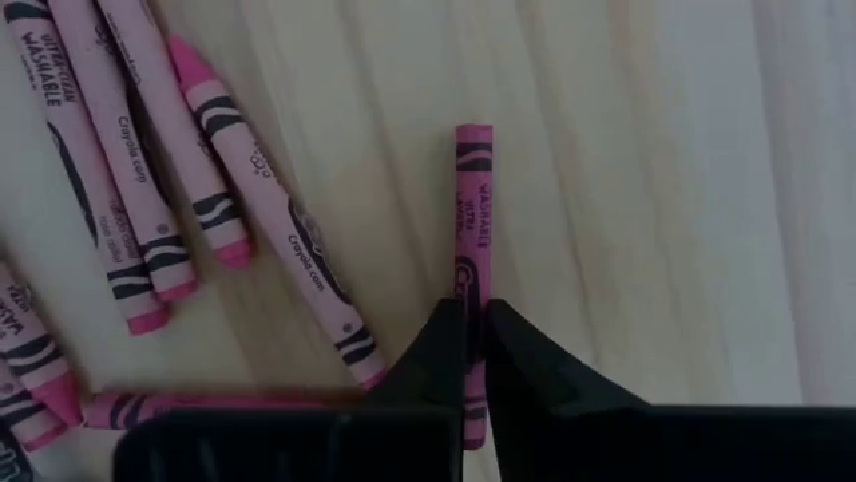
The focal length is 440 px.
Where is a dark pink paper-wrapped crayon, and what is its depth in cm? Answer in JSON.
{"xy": [474, 135], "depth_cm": 8.7}
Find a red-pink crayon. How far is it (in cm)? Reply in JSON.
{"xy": [289, 229], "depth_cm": 9.1}
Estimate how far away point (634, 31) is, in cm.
9.2
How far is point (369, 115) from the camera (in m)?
0.093
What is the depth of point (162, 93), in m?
0.085
